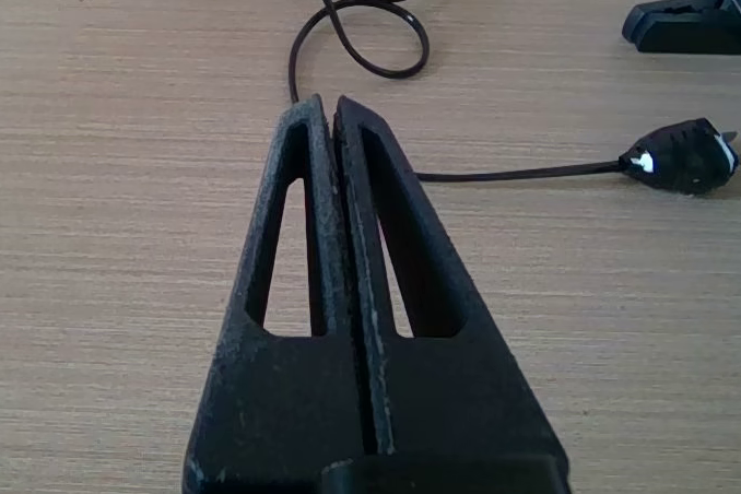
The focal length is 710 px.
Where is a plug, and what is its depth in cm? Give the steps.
Pixel: (683, 160)
Opposite edges: (628, 176), (731, 146)
Apparent size = sqrt((731 - 628)**2 + (176 - 146)**2) = 107 px
True size ~ 4.6 cm
Distance = focal length * true size / apparent size = 710 * 4.6 / 107 = 30.5 cm
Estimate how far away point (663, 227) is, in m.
0.299
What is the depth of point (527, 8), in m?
0.397
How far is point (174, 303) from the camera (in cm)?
26.9
